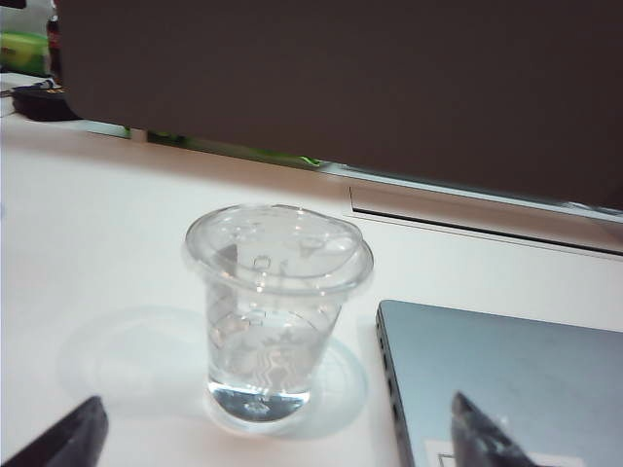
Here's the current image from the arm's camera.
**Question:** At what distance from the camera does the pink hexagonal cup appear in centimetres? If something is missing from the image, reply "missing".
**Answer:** missing

**Question:** Where along the depth axis is the cup, counting from the camera in centimetres? If something is missing from the image, reply "missing".
**Answer:** 20.1cm or so.

